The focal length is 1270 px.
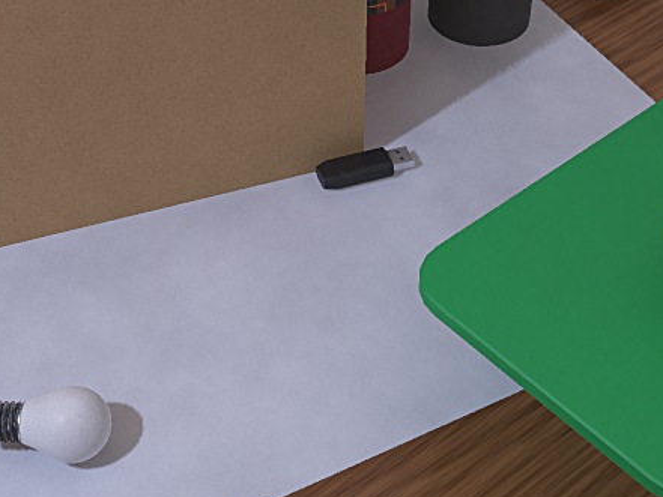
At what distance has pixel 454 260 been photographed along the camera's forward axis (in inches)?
20.13

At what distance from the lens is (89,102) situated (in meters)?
0.57

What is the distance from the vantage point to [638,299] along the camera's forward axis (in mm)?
497

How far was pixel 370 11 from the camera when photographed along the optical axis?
673 mm

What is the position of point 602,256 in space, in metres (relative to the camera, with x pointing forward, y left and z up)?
(0.513, -0.109, -0.003)

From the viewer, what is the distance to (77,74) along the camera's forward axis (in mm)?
556

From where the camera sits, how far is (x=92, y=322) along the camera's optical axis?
577 mm

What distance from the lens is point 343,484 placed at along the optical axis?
517mm

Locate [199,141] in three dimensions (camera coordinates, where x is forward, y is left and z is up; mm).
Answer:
(607, 63, 51)

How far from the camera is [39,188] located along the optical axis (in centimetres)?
59.3

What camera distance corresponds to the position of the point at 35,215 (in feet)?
1.98

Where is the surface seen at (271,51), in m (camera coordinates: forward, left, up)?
(0.584, 0.028, 0.091)
